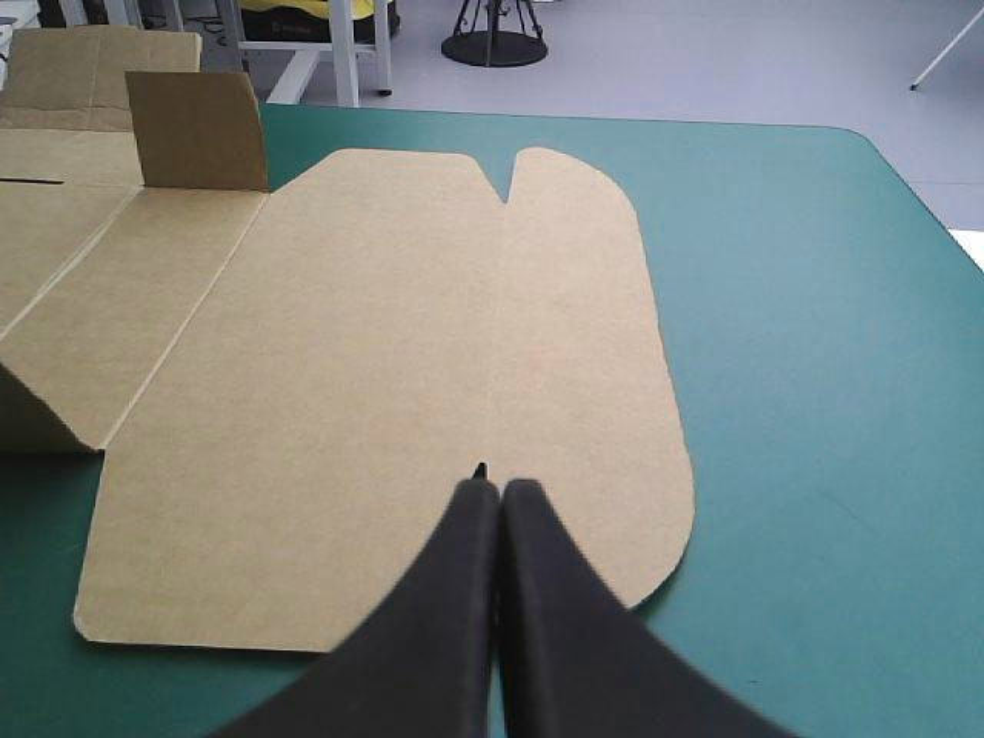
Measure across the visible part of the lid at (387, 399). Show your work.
Real span ≈ 27.3 cm
Edges: (137, 402), (673, 397)
Span in pixels = sqrt((673 - 137)^2 + (402 - 397)^2) = 536 px
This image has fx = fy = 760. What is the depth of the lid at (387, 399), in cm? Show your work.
Depth = focal length * real span / span in pixels = 760 * 27.3 / 536 = 38.7 cm
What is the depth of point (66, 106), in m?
0.626
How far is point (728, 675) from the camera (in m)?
0.285
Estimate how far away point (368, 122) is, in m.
0.674
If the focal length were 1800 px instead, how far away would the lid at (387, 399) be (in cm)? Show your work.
Depth = focal length * real span / span in pixels = 1800 * 27.3 / 536 = 91.7 cm
